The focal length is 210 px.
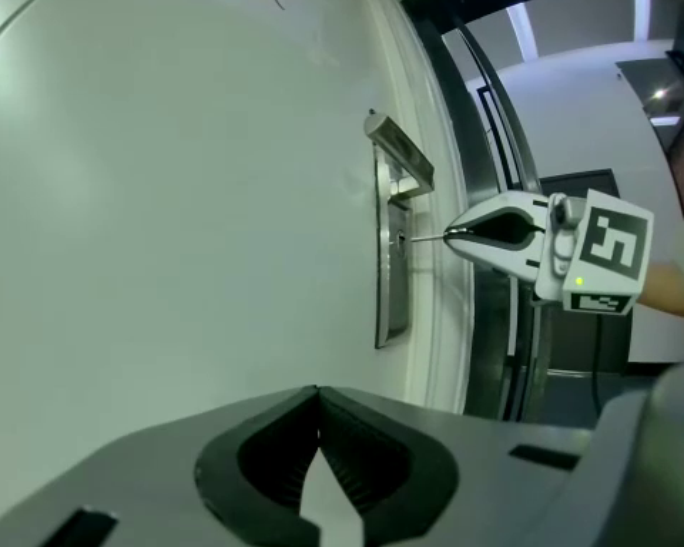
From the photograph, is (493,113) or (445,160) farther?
(493,113)

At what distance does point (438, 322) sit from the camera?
312 mm

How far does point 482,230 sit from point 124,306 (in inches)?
12.27

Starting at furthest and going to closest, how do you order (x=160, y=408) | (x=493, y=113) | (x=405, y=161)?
(x=493, y=113), (x=405, y=161), (x=160, y=408)

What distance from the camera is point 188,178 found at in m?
0.115

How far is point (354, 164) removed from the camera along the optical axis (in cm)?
23.8

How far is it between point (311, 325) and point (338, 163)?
0.172 m

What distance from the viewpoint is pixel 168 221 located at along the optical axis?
10.7 cm

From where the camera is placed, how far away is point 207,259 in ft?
0.407

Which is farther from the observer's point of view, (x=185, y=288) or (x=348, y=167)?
(x=348, y=167)

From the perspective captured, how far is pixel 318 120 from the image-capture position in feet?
0.665

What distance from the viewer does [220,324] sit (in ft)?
0.418

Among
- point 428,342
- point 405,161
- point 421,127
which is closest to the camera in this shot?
point 405,161

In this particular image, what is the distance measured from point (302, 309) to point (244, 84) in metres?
0.209

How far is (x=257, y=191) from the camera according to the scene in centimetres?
15.2

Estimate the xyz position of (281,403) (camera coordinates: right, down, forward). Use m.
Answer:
(-0.026, 0.058, 0.083)

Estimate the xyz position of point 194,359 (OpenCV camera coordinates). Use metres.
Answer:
(-0.093, 0.056, 0.113)

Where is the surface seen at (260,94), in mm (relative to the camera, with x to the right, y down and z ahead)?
(-70, -164, 154)

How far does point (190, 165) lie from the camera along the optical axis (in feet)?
0.380

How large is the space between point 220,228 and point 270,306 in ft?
0.223

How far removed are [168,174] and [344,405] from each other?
16.7 centimetres

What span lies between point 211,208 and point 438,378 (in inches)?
14.48
